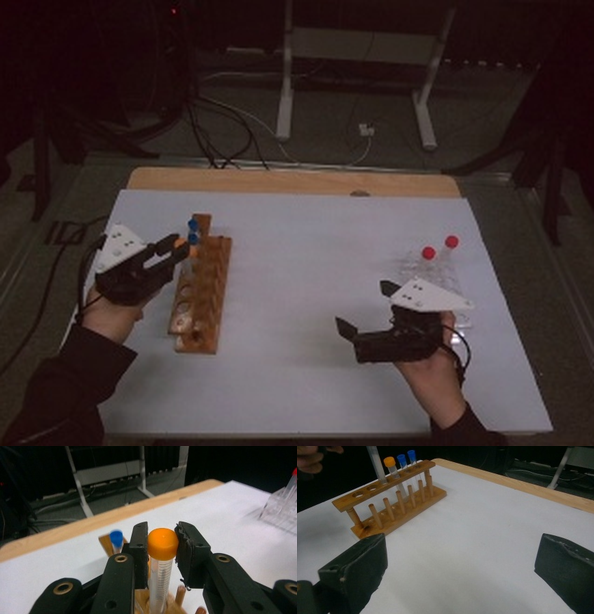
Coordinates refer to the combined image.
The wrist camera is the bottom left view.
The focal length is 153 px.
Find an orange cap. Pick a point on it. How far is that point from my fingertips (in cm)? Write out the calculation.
Where the fingertips would meet: pixel (161, 533), depth ~ 11.2 cm
Orange cap: pixel (162, 542), depth ~ 8.5 cm
Forward = object depth - fingertip depth = 8.5 - 11.2 = -2.7 cm
Right of the fingertips ~ -0.2 cm
Down from the fingertips ~ 0.5 cm
Distance = sqrt(forward**2 + right**2 + down**2) = sqrt((-2.7)**2 + (-0.2)**2 + 0.5**2) = 2.8 cm
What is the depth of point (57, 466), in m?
1.762
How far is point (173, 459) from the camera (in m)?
2.506
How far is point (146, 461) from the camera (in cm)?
228.3
